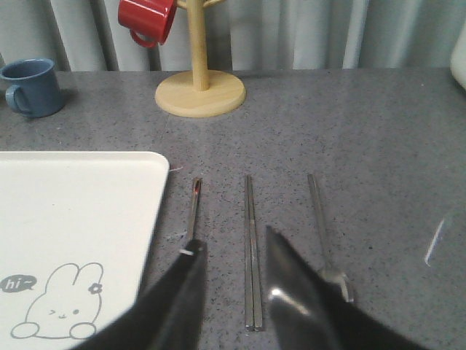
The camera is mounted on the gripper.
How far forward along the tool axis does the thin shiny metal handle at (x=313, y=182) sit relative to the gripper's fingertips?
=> ~28.9cm
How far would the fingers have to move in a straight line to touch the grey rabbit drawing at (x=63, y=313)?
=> ~24.8cm
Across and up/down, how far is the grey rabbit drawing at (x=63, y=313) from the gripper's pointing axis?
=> 14.2cm to the left and 14.8cm down
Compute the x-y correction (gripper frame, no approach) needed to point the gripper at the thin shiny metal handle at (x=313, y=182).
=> 9.1cm to the right and 9.4cm down
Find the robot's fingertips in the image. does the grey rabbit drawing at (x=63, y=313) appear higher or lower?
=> lower
